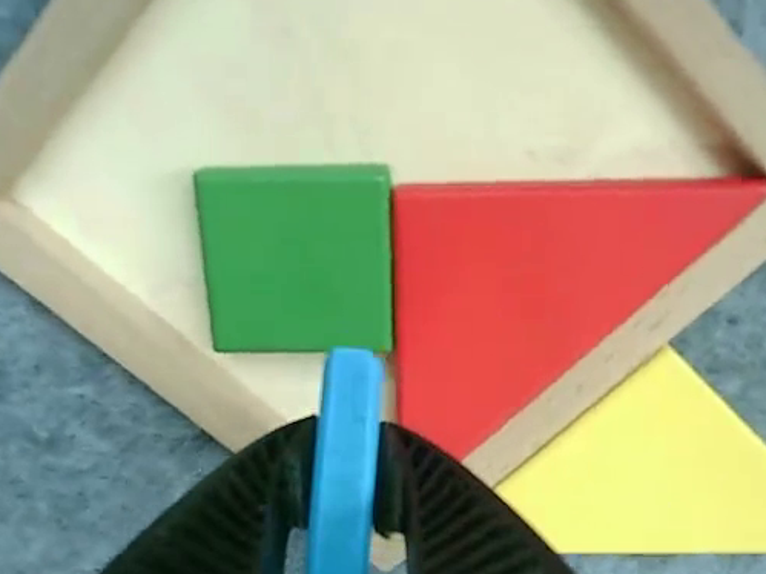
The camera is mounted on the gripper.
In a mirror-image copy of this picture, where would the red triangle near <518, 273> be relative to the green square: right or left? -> left
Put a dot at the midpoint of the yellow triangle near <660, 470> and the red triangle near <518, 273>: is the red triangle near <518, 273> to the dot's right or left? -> left
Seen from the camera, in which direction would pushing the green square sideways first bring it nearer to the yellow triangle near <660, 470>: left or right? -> right
